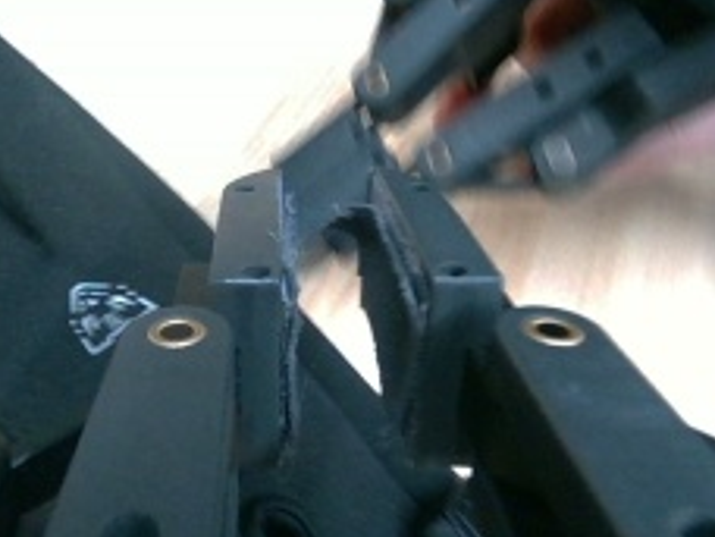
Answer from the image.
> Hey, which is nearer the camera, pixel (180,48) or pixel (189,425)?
Depth-wise, of pixel (180,48) and pixel (189,425), the nearer is pixel (189,425).
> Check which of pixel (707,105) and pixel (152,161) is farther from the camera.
In terms of distance to the camera, between pixel (707,105) and pixel (152,161) the larger belongs to pixel (152,161).
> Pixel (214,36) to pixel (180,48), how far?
Straight-line distance, pixel (214,36) to pixel (180,48): 0.5 inches.
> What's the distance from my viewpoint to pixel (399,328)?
The estimated depth of pixel (399,328) from the camera is 3.5 inches.
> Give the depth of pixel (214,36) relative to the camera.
In camera coordinates, pixel (214,36) has a depth of 7.8 inches.
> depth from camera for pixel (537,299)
The distance between the lens and pixel (537,299) is 8.1 inches.
